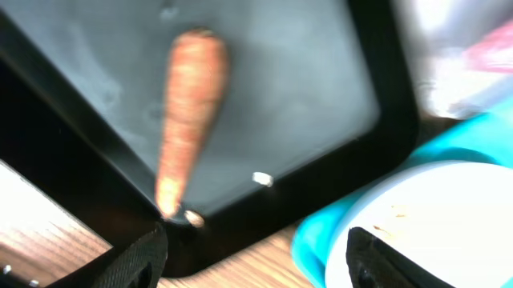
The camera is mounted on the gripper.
Q: Should you shift left or right to be lined up with the shallow black rectangular tray at 316,127?
[a] left
[b] right
A: [b]
Q: How far above or below the gripper's pointing line does the shallow black rectangular tray at 316,127 sit in the in-hand camera?
A: 0.007 m up
Q: How far past the fingertips, in the pointing direction, is the shallow black rectangular tray at 316,127?
[a] 0.049 m
[b] 0.089 m
[c] 0.162 m
A: [b]
